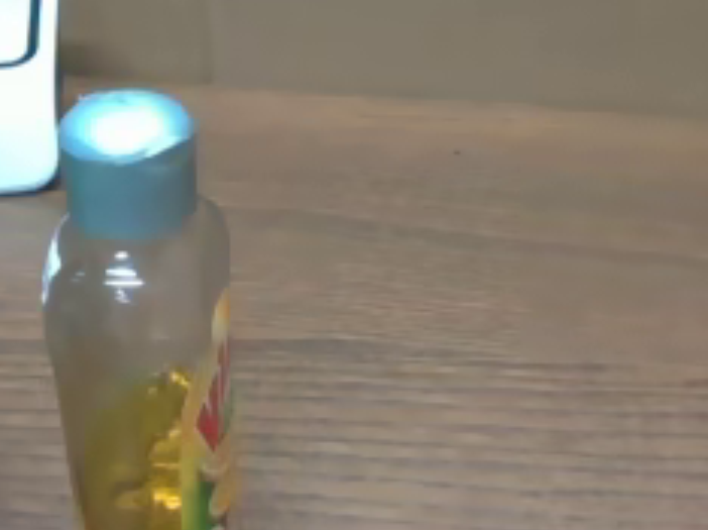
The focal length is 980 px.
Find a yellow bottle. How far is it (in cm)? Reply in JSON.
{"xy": [140, 255], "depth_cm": 22.5}
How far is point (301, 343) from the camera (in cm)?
40.9
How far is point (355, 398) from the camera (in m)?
0.378
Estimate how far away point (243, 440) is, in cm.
35.7
